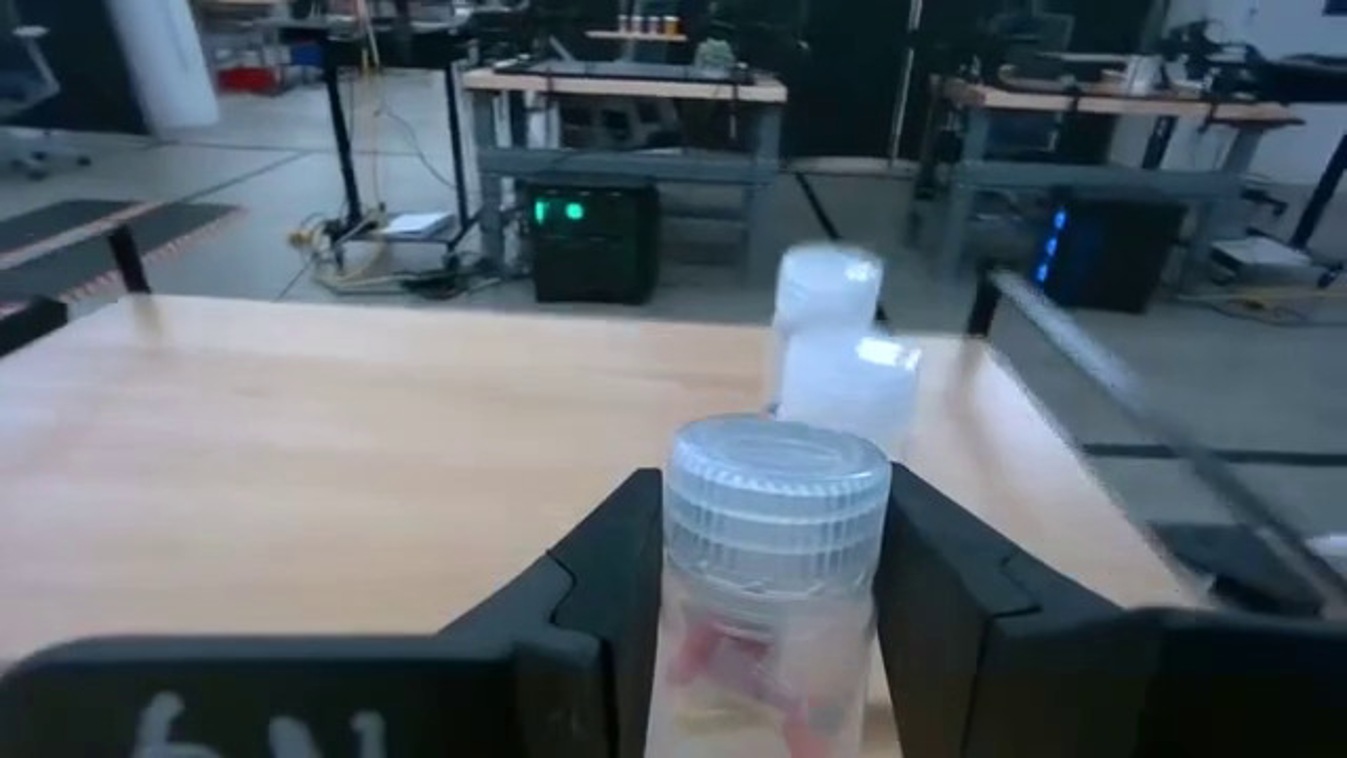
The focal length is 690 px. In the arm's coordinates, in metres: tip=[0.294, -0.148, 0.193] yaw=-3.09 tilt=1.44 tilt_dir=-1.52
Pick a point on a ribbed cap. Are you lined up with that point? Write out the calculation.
Ribbed cap: pixel (777, 489)
Spot straight below the gripper: (745, 503)
Error right in the image ≈ 0.002 m
Error up in the image ≈ -0.017 m, after correcting for the viewing angle (in raw pixels, the point is above the landing spot)
Image right, in the arm's axes = (cos(yaw), sin(yaw)) = (cos(-3.09), sin(-3.09)) = (-0.999, -0.052)
Image up, in the arm's axes = (-sin(yaw), cos(yaw)) = (0.052, -0.999)
Move = error right * image right + error up * image up = 0.002 * (-0.999, -0.052) + (-0.017) * (0.052, -0.999) = (-0.003, 0.017) m
New position = tip + move = (0.294, -0.148) + (-0.003, 0.017) = (0.291, -0.131) m
Distance to move = sqrt((-0.003)^2 + 0.017^2) = 0.017 m
Lined up (within 0.02 m)? 0.017 < 0.02, so yes
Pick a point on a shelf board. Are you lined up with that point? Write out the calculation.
Shelf board: pixel (382, 424)
Spot straight below the gripper: (745, 503)
Error right in the image ≈ -0.118 m
Error up in the image ≈ 0.123 m
Image right, in the arm's axes = (cos(yaw), sin(yaw)) = (cos(-3.09), sin(-3.09)) = (-0.999, -0.052)
Image up, in the arm's axes = (-sin(yaw), cos(yaw)) = (0.052, -0.999)
Move = error right * image right + error up * image up = -0.118 * (-0.999, -0.052) + 0.123 * (0.052, -0.999) = (0.124, -0.117) m
New position = tip + move = (0.294, -0.148) + (0.124, -0.117) = (0.418, -0.265) m
Distance to move = sqrt(0.124^2 + (-0.117)^2) = 0.170 m
Lined up (within 0.02 m)? 0.170 >= 0.02, so no
